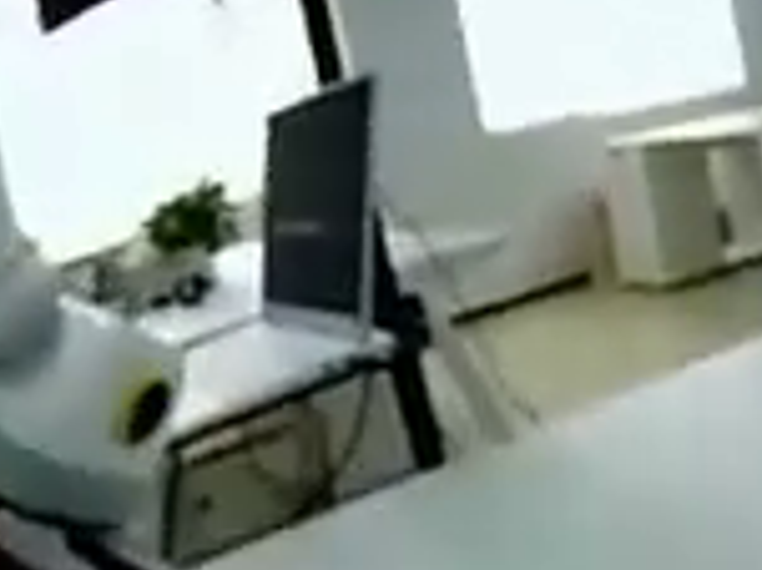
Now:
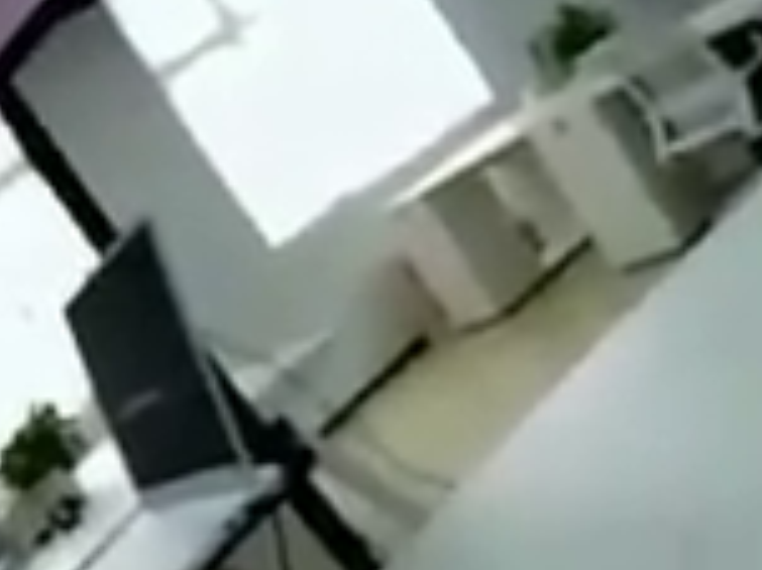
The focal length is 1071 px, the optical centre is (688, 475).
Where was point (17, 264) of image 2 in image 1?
[243, 45]
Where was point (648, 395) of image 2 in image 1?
[734, 419]
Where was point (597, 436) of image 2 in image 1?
[675, 434]
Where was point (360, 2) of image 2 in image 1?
out of view
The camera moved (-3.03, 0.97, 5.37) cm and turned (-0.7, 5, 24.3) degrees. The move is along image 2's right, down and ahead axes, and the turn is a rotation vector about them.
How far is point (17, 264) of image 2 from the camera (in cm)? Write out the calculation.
Match in image 1: (243, 45)
Lens distortion: too large to triangulate
Estimated depth ~ 402.5 cm
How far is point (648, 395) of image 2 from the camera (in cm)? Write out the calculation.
Match in image 1: (734, 419)
Lens distortion: small
Without the rotation = (734, 419) rotated by (0.7, -5, -24.3) degrees = (613, 412)
Disparity in x = 613 - 648 = -35 px
Pixels from centre = 613 - 688 = -75 px
Depth = (focal length * move right - pixels from centre * move ahead) / disparity = (1071 * (-3.03) - (-75) * 5.37) / (-35) = (-3245.13 - (-402.75)) / (-35) = -2842.38 / (-35) = 81.2 cm
